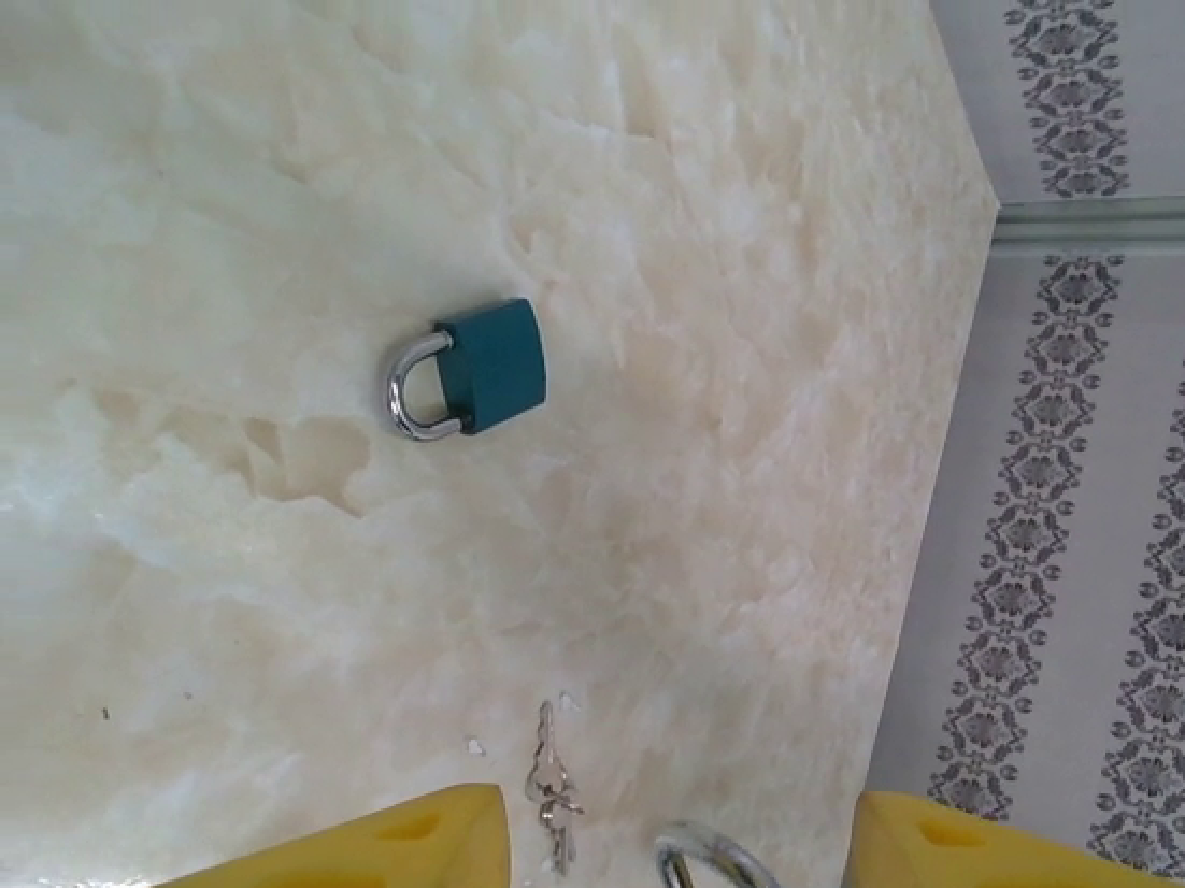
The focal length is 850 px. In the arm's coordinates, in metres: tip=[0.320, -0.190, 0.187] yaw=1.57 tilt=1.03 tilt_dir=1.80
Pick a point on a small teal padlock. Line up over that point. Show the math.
Small teal padlock: pixel (489, 355)
Going straight down, the gripper lands at: (3, 570)
Error right in the picture ~ 0.132 m
Error up in the picture ~ 0.040 m
Picture right, in the arm's axes = (cos(yaw), sin(yaw)) = (cos(1.57), sin(1.57)) = (0.001, 1.000)
Picture up, in the arm's axes = (-sin(yaw), cos(yaw)) = (-1.000, 0.001)
Move = error right * picture right + error up * picture up = 0.132 * (0.001, 1.000) + 0.040 * (-1.000, 0.001) = (-0.040, 0.132) m
Target = tip + move = (0.320, -0.190) + (-0.040, 0.132) = (0.280, -0.058) m
Length of the move = sqrt((-0.040)**2 + 0.132**2) = 0.138 m
Already lined up (within 0.02 m)? 0.138 >= 0.02, so no
